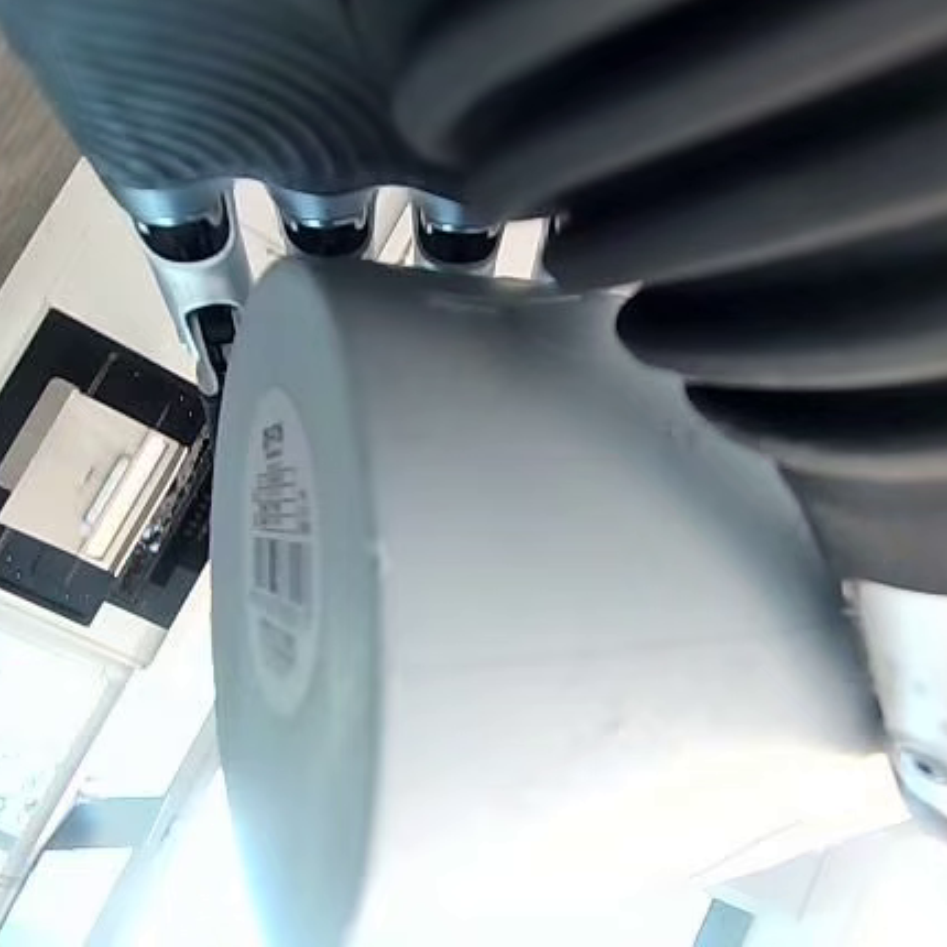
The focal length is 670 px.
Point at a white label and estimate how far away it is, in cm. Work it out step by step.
Pixel: (285, 584)
Opposite edges: (276, 390), (287, 714)
Size in the image = sqrt((287 - 276)**2 + (714 - 390)**2) = 324 px
True size ~ 4.2 cm
Depth = focal length * true size / size in the image = 670 * 4.2 / 324 = 8.7 cm
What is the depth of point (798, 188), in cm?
4.9
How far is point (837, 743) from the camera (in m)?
0.081
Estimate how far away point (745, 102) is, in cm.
4.7
